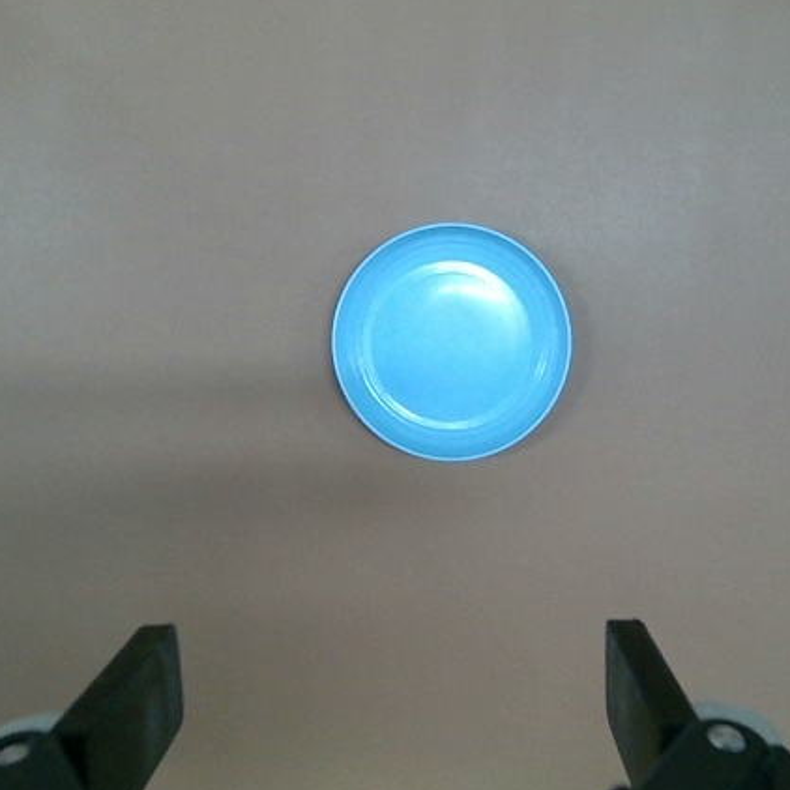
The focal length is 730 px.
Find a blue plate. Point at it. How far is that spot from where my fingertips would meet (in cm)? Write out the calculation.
Where the fingertips would meet: pixel (394, 631), depth ≈ 16.4 cm
Blue plate: pixel (452, 326), depth ≈ 61.6 cm
Forward = object depth - fingertip depth = 61.6 - 16.4 = 45.2 cm
Right of the fingertips ≈ 1.9 cm
Down from the fingertips ≈ -9.5 cm
Total distance = √(forward² + right² + down²) = √(45.2² + 1.9² + (-9.5)²) = 46.2 cm
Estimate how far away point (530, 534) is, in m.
0.641
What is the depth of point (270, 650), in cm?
66.2
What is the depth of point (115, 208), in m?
0.616
